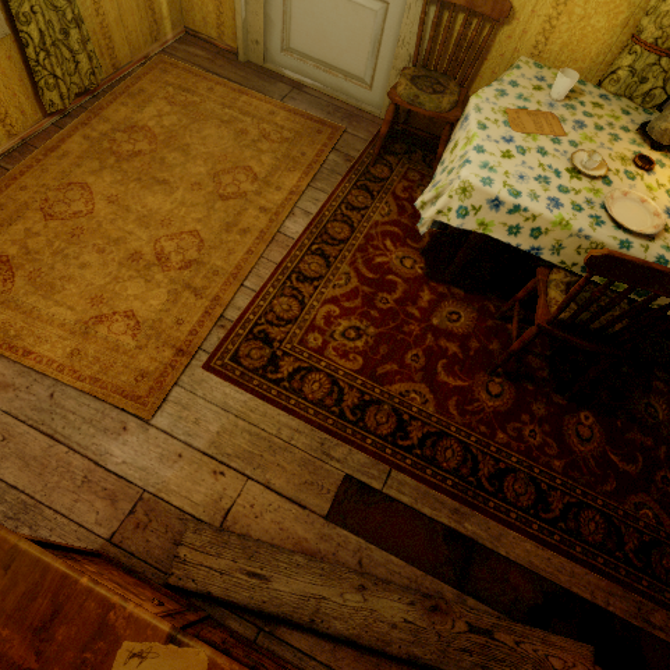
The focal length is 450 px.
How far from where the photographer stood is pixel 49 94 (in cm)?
290

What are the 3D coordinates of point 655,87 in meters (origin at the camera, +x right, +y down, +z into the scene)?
(1.86, -1.44, 2.51)

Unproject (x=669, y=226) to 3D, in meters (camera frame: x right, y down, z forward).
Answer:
(1.62, -0.53, 2.10)

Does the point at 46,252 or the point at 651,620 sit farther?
the point at 46,252

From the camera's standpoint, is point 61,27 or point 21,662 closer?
point 21,662

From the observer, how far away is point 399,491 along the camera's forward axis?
2.19 m

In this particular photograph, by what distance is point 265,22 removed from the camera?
350cm

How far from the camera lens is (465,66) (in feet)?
10.00

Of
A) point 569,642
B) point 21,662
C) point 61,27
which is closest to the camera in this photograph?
point 21,662

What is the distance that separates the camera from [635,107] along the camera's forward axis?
259 centimetres

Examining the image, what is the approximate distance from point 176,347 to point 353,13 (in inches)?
105

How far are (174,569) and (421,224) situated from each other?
6.61ft

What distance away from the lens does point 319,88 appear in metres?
3.69

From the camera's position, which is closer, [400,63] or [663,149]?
[663,149]

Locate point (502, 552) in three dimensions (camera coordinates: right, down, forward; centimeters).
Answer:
(80, 104, 211)

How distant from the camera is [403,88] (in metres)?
2.83

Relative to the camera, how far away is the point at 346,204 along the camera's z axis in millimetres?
3097

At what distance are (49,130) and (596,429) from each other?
398 cm

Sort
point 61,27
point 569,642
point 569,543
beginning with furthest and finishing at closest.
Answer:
point 61,27 > point 569,543 > point 569,642

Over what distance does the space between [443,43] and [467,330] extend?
186 centimetres

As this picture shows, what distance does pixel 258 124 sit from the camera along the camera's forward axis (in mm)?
3380

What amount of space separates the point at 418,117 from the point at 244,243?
181 centimetres

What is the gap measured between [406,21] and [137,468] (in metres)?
3.22
